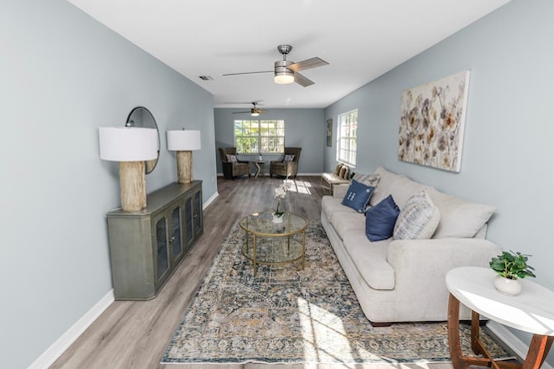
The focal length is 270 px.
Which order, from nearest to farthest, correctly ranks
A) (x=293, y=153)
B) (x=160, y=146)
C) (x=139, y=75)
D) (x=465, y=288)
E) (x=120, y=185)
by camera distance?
1. (x=465, y=288)
2. (x=120, y=185)
3. (x=139, y=75)
4. (x=160, y=146)
5. (x=293, y=153)

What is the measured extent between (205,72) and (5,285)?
10.6 ft

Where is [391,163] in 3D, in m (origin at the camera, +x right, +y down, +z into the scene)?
(1.64, -0.31, 3.87)

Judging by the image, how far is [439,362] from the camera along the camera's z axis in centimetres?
176

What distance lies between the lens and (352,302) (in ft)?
7.77

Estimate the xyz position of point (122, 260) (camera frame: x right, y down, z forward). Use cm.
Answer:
(-132, 65, 236)

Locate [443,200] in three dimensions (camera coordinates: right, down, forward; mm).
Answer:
(1460, 141, 2354)

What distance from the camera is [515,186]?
6.03ft

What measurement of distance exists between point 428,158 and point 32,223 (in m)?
3.32

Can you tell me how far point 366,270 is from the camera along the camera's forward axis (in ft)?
6.80

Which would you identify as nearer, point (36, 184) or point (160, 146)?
point (36, 184)

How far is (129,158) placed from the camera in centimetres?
210

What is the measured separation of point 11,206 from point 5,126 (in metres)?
0.44

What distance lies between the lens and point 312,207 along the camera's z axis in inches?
212

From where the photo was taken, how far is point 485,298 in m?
1.38

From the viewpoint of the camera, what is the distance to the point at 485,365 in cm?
167

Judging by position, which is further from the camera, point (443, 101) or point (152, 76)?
point (152, 76)

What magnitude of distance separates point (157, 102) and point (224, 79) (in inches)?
54.5

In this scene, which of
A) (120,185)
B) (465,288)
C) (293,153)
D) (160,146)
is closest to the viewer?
(465,288)

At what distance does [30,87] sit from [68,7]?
70 centimetres

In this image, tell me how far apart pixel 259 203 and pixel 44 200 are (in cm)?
413

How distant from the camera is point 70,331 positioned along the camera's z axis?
196cm

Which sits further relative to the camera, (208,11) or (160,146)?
(160,146)
